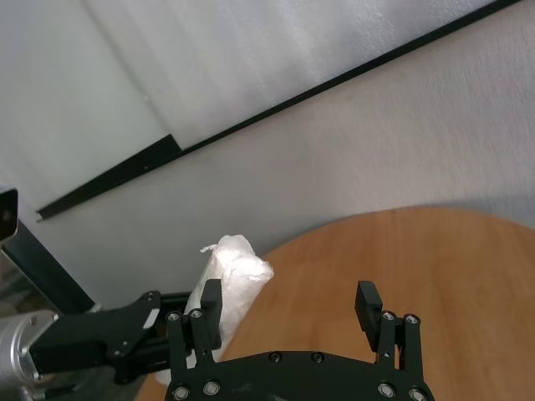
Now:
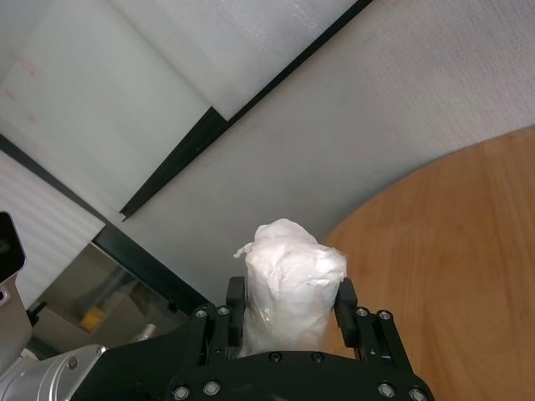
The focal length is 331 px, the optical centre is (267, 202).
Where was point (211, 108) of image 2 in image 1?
[170, 135]
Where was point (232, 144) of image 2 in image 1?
[180, 170]
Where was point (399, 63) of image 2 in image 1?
[328, 141]
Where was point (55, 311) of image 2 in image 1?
out of view
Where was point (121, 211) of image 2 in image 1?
[38, 211]
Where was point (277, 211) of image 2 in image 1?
[208, 238]
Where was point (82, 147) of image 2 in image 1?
[15, 137]
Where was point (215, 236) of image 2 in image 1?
[138, 253]
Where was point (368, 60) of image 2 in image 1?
[306, 133]
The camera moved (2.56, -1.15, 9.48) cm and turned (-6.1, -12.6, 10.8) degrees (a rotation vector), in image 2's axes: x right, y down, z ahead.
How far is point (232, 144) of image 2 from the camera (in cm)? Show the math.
Same point in image 1: (180, 170)
Lens distortion: small
Without the rotation = (180, 170) rotated by (6.1, 12.6, -10.8) degrees = (246, 146)
Parallax in x = 246 − 232 = 14 px
Pixels from centre = 246 − 267 = -21 px
Depth = (focal length × move right − pixels from centre × move ahead) ÷ parallax = (331 × 2.56 − (-21) × 9.48) ÷ 14 = (847.36 − (-199.08)) ÷ 14 = 1046.44 ÷ 14 = 74.7 cm
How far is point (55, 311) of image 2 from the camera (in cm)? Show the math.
Same point in image 1: out of view, so can't triangulate
Depth ≈ 243.2 cm
